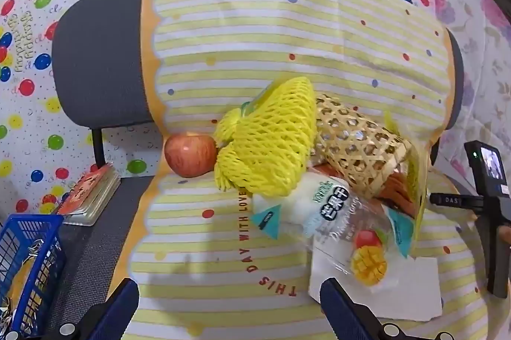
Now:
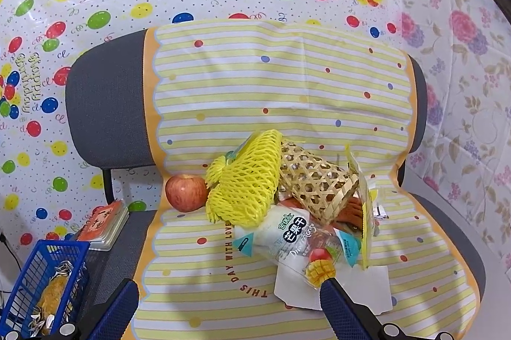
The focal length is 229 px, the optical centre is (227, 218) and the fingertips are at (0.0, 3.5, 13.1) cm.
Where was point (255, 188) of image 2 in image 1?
[285, 141]
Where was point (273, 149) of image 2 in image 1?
[306, 96]
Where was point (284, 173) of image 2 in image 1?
[319, 130]
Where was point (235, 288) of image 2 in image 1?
[252, 281]
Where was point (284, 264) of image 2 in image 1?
[322, 250]
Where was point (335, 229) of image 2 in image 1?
[383, 207]
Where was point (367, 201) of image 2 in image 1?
[420, 173]
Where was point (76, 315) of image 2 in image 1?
[47, 309]
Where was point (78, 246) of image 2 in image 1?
[51, 222]
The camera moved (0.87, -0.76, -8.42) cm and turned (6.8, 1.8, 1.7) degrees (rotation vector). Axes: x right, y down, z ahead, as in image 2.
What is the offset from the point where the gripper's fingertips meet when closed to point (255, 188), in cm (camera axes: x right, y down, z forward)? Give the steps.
In image 1: (285, 141)
Lens distortion: too large to triangulate
Depth: about 27.8 cm
Right of the camera = (x - centre x) * depth / focal length = (255 - 227) * 27.8 / 229 = 3.4 cm
Down from the camera = (y - centre y) * depth / focal length = (188 - 218) * 27.8 / 229 = -3.6 cm
Offset = (right, down, depth) - fingertips = (3.4, -3.6, 27.8) - (0.0, 3.5, 13.1) = (3.4, -7.1, 14.7) cm
Is that point where the fingertips would close? no
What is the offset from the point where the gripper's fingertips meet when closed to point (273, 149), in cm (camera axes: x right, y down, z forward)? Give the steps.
In image 1: (306, 96)
Lens distortion: too large to triangulate
Depth: about 30.0 cm
Right of the camera: about 6.3 cm
Down from the camera: about -9.4 cm
Offset = (right, down, depth) - fingertips = (6.3, -9.4, 30.0) - (0.0, 3.5, 13.1) = (6.3, -12.9, 16.9) cm
Is that point where the fingertips would close? no
